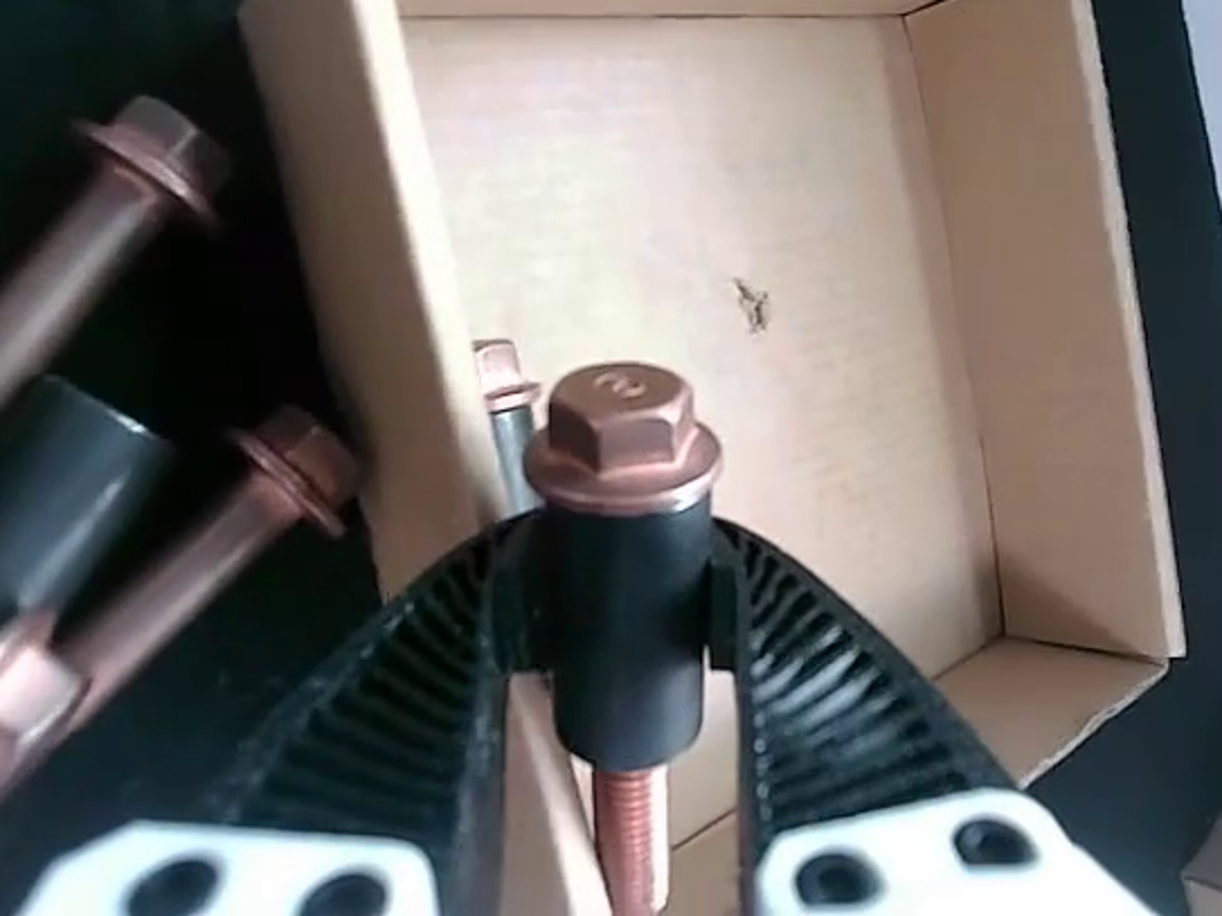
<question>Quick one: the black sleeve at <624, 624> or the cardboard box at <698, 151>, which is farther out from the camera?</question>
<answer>The cardboard box lies farther out.</answer>
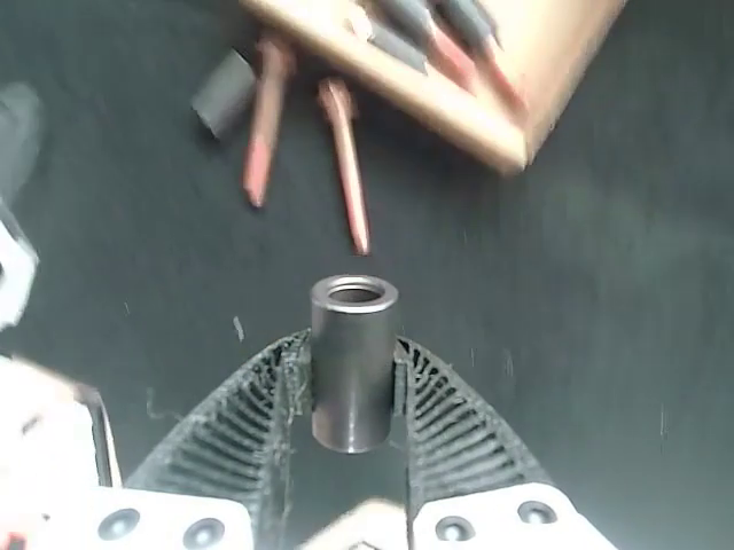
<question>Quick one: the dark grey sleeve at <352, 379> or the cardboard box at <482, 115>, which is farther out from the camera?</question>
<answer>The cardboard box lies farther out.</answer>
